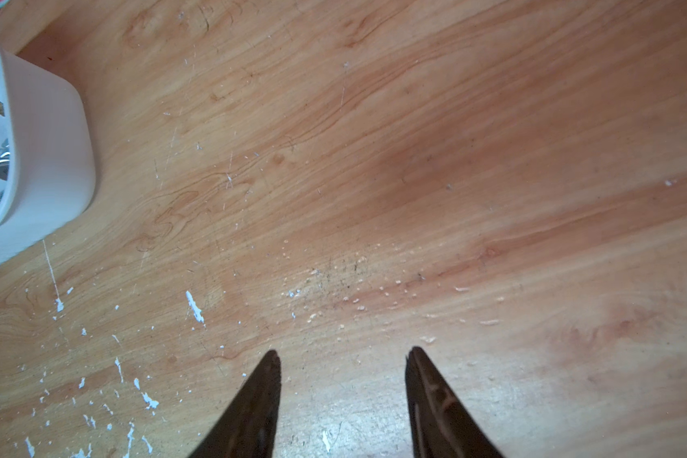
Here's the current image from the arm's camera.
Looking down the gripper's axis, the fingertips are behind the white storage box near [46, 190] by 14.7 centimetres.
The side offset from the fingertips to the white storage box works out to 25.3 centimetres left.
